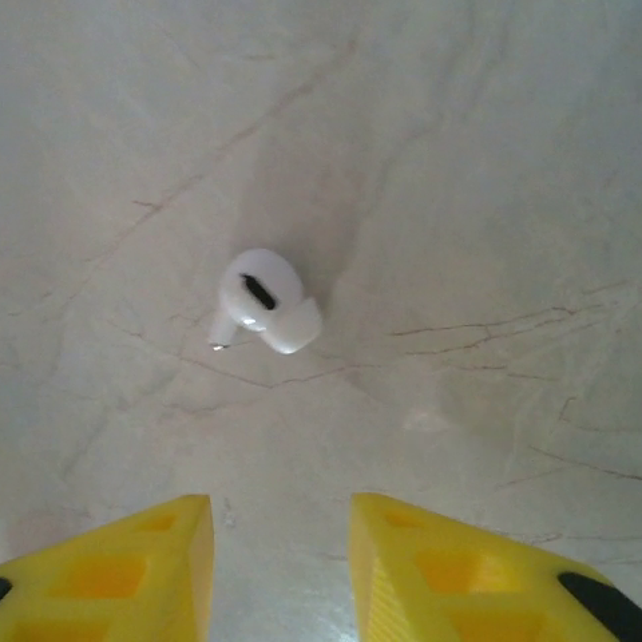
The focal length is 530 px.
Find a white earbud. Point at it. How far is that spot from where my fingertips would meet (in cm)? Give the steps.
Where the fingertips would meet: pixel (279, 521), depth ≈ 9.3 cm
White earbud: pixel (260, 297), depth ≈ 10.8 cm
Forward = object depth − fingertip depth = 10.8 − 9.3 = 1.5 cm
Right of the fingertips ≈ -0.4 cm
Down from the fingertips ≈ -4.0 cm
Distance = √(forward² + right² + down²) = √(1.5² + (-0.4)² + (-4.0)²) = 4.3 cm
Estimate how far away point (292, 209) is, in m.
0.10
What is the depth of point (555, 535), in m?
0.10
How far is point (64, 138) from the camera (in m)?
0.14
